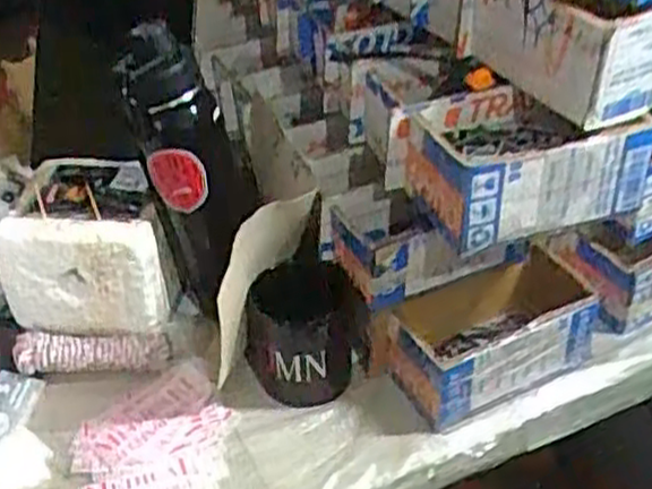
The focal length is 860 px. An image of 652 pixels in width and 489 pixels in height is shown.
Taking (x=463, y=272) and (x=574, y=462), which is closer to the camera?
(x=463, y=272)

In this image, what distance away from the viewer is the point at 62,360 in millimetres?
770

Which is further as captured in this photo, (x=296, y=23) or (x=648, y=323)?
(x=296, y=23)

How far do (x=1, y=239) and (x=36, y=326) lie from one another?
10.3 centimetres

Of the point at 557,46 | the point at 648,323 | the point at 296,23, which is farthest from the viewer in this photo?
the point at 296,23

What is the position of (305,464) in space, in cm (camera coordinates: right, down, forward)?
(-1.7, 17.6, 68.9)

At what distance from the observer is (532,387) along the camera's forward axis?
0.733 meters

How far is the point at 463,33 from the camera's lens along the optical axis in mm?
678

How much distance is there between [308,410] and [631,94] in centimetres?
35.5

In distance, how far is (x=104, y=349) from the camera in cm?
77.2

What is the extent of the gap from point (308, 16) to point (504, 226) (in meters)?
0.354

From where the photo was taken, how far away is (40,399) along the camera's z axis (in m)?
0.761

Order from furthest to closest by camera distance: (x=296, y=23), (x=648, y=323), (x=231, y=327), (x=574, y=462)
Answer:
(x=574, y=462), (x=296, y=23), (x=648, y=323), (x=231, y=327)

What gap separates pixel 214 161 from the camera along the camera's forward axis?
77.6 cm

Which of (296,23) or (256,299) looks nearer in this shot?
(256,299)

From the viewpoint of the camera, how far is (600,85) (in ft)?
1.921

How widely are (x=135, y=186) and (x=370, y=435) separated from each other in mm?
314

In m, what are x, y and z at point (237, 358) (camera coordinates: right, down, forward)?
(-0.075, 0.097, 0.729)

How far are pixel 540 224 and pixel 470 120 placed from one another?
9.7cm

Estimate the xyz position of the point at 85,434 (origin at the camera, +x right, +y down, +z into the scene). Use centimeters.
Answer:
(-20.5, 16.1, 72.6)

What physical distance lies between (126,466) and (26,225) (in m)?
0.231

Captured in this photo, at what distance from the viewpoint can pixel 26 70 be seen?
118.3 cm

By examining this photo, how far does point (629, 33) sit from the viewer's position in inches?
22.42
